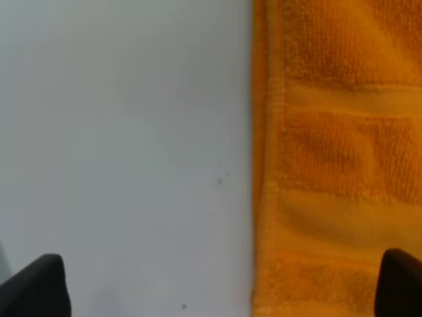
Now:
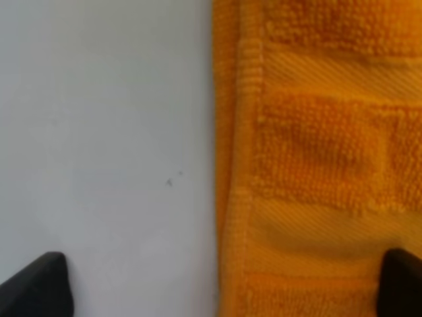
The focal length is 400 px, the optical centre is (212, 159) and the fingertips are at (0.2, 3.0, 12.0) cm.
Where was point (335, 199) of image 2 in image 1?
[338, 187]
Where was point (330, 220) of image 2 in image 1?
[335, 204]
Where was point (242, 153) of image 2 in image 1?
[271, 155]
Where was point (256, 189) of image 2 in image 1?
[281, 181]
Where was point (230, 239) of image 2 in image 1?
[263, 221]
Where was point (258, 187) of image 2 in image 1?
[282, 180]
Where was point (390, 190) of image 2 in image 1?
[381, 184]
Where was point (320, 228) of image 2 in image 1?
[328, 211]
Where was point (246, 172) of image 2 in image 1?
[274, 168]
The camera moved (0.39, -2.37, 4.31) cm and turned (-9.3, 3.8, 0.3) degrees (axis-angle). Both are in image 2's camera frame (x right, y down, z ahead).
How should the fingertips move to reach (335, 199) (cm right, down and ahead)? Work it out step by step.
Match in image 1: (338, 187)
Lens distortion: small
With the camera's turn undone = (338, 187) rotated by (9.3, -3.8, -0.3) degrees = (310, 121)
Shift in y = 121 - 199 = -78 px
Pixels from centre = 121 - 159 = -38 px
Depth = (focal length * move down - pixels from centre * move ahead) / shift = (400 * (-2.37) - (-38) * 4.31) / (-78) = (-948 - (-163.78)) / (-78) = -784.22 / (-78) = 10.1 cm
Right of the camera = (x - centre x) * depth / focal length = (335 - 212) * 10.1 / 400 = 3.1 cm
Down from the camera = (y - centre y) * depth / focal length = (199 - 159) * 10.1 / 400 = 1.0 cm
Offset = (right, down, depth) - fingertips = (3.1, 1.0, 10.1) - (0.2, 3.0, 12.0) = (2.9, -2.0, -1.9) cm
If I closed now, would that point be between the fingertips? no
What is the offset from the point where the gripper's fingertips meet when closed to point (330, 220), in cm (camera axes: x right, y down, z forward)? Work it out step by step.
Match in image 1: (335, 204)
Lens distortion: small
With the camera's turn undone = (335, 204) rotated by (9.3, -3.8, -0.3) degrees = (306, 138)
Shift in y = 138 - 220 = -82 px
Pixels from centre = 138 - 159 = -21 px
Depth = (focal length * move down - pixels from centre * move ahead) / shift = (400 * (-2.37) - (-21) * 4.31) / (-82) = (-948 - (-90.51)) / (-82) = -857.49 / (-82) = 10.5 cm
Right of the camera = (x - centre x) * depth / focal length = (330 - 212) * 10.5 / 400 = 3.1 cm
Down from the camera = (y - centre y) * depth / focal length = (220 - 159) * 10.5 / 400 = 1.6 cm
Offset = (right, down, depth) - fingertips = (3.1, 1.6, 10.5) - (0.2, 3.0, 12.0) = (2.9, -1.4, -1.5) cm
If I closed now, would that point be between the fingertips? no
